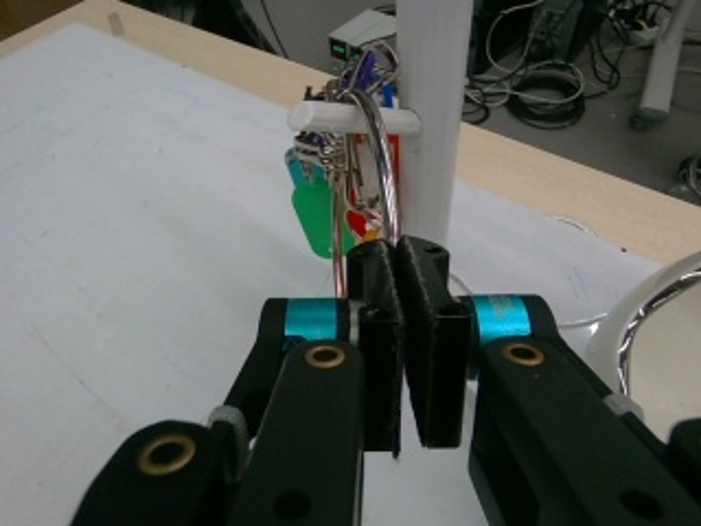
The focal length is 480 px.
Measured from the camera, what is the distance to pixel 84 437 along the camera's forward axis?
233mm

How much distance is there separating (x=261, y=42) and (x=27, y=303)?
1.23 m

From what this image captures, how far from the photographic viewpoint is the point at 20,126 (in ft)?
1.33

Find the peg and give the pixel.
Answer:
(351, 117)

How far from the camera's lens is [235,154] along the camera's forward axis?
35.3cm

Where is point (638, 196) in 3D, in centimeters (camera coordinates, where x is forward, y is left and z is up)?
(31.3, -18.9, 4.4)

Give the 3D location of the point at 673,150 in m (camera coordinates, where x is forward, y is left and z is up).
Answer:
(1.366, -0.924, 0.324)

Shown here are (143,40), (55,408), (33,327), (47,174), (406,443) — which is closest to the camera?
(406,443)

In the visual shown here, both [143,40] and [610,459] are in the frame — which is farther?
[143,40]

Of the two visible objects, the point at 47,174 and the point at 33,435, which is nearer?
the point at 33,435

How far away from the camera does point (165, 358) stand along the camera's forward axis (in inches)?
10.09

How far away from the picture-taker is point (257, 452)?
0.05 meters

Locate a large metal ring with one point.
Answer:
[382,161]

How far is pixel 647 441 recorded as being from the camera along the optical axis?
6.1cm

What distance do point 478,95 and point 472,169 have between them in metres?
1.34

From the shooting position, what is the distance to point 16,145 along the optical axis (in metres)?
0.39

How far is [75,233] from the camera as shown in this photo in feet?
1.04

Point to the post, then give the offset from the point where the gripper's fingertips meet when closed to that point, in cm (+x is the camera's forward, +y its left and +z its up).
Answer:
(434, 110), offset (2.9, -1.8, 5.2)

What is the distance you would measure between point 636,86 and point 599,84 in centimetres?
11.3

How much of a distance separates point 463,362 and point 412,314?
0.047ft
